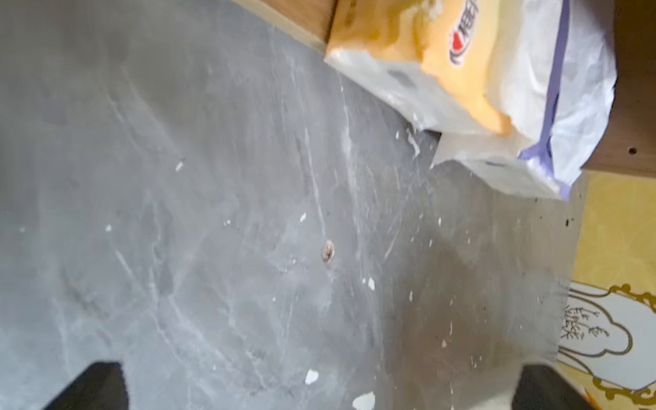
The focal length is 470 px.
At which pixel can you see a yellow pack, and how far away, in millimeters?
(430, 47), 158 millimeters

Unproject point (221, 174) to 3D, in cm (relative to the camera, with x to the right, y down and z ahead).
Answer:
(-4.1, -1.2, 17.9)

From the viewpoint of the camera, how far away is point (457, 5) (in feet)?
0.531

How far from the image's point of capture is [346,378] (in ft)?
0.905

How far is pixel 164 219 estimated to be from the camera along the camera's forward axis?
0.163 meters

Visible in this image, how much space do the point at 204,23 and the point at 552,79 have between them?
0.181 meters

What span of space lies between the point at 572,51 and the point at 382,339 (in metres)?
0.189

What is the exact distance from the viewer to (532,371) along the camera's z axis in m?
0.097

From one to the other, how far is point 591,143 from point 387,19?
0.479 feet

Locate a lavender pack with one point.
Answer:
(559, 97)

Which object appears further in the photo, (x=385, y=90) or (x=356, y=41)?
(x=385, y=90)

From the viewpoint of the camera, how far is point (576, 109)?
0.239m

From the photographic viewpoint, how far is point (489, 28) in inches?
7.17

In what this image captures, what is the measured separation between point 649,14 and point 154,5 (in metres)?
0.349

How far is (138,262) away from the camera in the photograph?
0.158 metres

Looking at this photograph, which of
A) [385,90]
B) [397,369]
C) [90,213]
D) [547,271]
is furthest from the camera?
[547,271]

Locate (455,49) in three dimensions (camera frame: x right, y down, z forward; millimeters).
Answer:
(47, -54, 167)

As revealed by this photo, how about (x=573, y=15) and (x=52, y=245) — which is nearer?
(x=52, y=245)

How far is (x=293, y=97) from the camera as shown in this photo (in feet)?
0.666
